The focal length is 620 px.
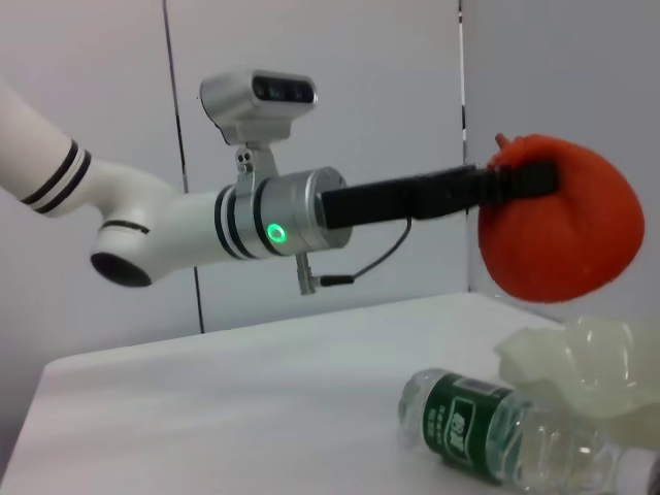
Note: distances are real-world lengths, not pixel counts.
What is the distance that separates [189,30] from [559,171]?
1.920 ft

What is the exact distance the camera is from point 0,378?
789mm

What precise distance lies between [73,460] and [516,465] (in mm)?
340

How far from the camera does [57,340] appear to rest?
0.802 m

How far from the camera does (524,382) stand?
47.5 cm

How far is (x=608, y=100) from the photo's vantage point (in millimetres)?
654

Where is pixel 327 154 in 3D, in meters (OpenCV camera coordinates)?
(-0.013, -0.133, 0.873)

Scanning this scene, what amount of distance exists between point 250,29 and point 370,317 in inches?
16.27

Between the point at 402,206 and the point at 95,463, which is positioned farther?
the point at 95,463

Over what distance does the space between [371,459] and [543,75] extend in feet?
1.650

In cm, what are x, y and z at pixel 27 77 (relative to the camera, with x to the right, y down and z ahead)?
(-37.3, -20.6, 76.0)

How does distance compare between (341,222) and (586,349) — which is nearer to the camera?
(341,222)

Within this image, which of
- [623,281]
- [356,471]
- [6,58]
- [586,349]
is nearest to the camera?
[356,471]

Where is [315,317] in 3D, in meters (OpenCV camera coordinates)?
(-0.030, 0.095, 0.871)

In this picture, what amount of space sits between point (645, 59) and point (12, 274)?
745mm

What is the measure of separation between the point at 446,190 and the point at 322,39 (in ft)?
1.715

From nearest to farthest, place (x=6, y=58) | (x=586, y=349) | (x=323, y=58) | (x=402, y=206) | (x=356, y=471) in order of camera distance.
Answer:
(x=402, y=206) → (x=356, y=471) → (x=586, y=349) → (x=6, y=58) → (x=323, y=58)

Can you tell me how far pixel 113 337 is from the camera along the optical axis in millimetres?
831

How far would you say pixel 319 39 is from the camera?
84.3 cm

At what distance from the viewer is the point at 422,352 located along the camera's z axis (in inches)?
27.59

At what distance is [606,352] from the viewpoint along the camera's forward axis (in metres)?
0.558

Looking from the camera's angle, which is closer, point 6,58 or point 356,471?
point 356,471

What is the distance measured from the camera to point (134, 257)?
498mm
